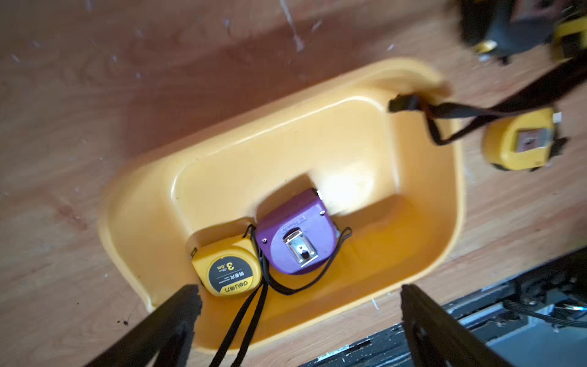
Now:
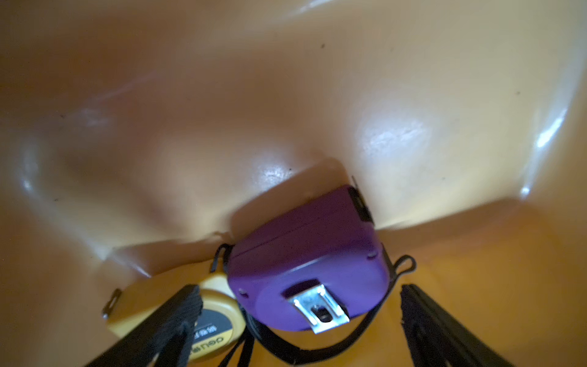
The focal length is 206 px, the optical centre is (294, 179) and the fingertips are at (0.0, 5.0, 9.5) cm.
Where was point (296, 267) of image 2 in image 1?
[288, 219]
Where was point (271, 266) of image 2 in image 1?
[277, 222]
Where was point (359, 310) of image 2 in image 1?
[322, 256]
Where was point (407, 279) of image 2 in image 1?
[349, 242]
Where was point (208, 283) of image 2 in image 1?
[242, 243]
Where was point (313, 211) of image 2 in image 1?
[296, 199]
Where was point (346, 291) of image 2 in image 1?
[315, 241]
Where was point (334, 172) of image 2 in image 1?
[306, 181]
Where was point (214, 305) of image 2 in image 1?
[244, 256]
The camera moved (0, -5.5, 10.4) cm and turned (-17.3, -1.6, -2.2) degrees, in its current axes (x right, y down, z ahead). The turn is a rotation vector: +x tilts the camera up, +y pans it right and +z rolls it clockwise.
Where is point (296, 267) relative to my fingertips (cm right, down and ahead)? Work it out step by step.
Same point in image 1: (288, 219)
Lens distortion: small
Corrected for the turn = (288, 219) rotated by (17.3, 1.6, 2.2) degrees = (294, 156)
Disparity in y = 156 - 267 = -111 px
Pixels from centre = 156 - 179 = -23 px
Depth = (focal length * move down - pixels from centre * move ahead) / disparity = (206 * (-5.5) - (-23) * 10.4) / (-111) = (-1133 - (-239.2)) / (-111) = -893.8 / (-111) = 8.1 cm
Right of the camera ≈ 0.1 cm
Down from the camera ≈ 3.2 cm
From the fingertips = (right, down, depth) - fingertips = (0.1, 3.2, 8.1) - (0.0, 5.0, 9.5) = (0.1, -1.8, -1.4) cm
Is that point where the fingertips would close? no
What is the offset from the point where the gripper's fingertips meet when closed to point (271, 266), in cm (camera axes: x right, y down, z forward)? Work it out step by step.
Same point in image 1: (277, 222)
Lens distortion: small
Corrected for the turn = (277, 222) rotated by (17.3, 1.6, 2.2) degrees = (283, 159)
Disparity in y = 159 - 266 = -107 px
Pixels from centre = 159 - 179 = -20 px
Depth = (focal length * move down - pixels from centre * move ahead) / disparity = (206 * (-5.5) - (-20) * 10.4) / (-107) = (-1133 - (-208)) / (-107) = -925 / (-107) = 8.6 cm
Right of the camera ≈ -1.0 cm
Down from the camera ≈ 3.4 cm
From the fingertips = (right, down, depth) - fingertips = (-1.0, 3.4, 8.6) - (0.0, 5.0, 9.5) = (-1.0, -1.6, -0.9) cm
Is that point where the fingertips would close? no
